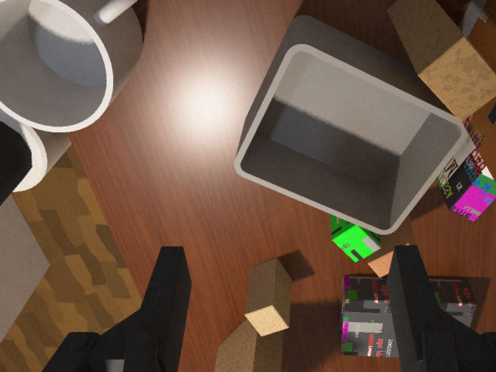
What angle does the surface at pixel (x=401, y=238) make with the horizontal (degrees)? Approximately 90 degrees
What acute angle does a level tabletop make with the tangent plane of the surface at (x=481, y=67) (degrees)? Approximately 0 degrees
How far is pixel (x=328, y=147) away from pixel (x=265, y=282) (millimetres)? Approximately 151 millimetres
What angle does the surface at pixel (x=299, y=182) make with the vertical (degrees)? Approximately 0 degrees
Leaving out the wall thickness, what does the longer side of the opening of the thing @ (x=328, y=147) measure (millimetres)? Approximately 132 millimetres
